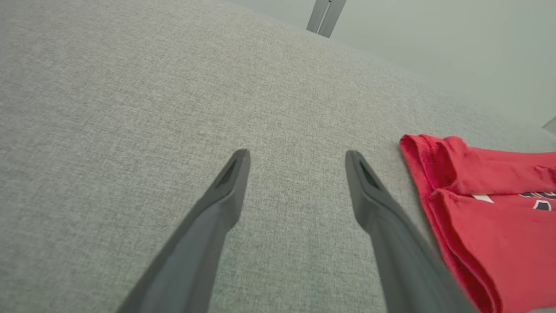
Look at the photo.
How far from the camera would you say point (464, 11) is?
23.4in

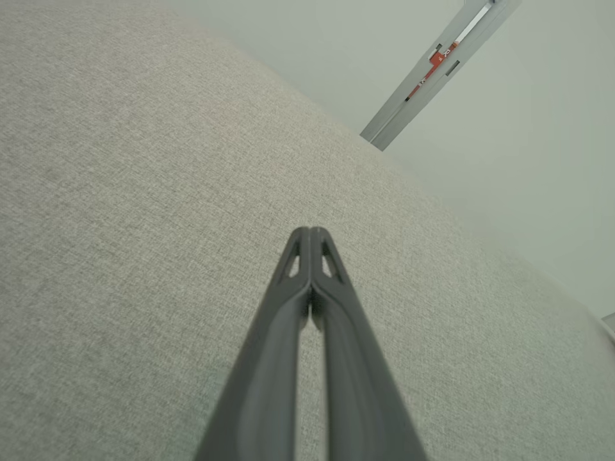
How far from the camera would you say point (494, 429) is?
8.7in

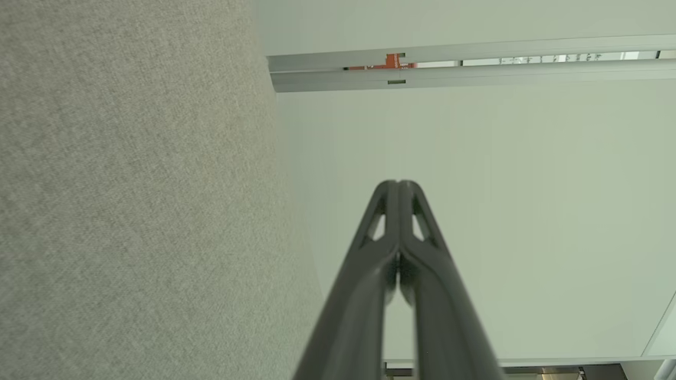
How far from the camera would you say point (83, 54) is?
7.0in

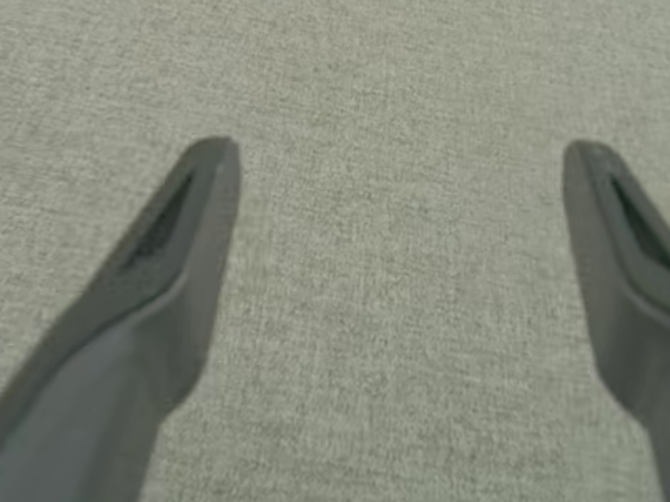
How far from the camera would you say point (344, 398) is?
7.5in

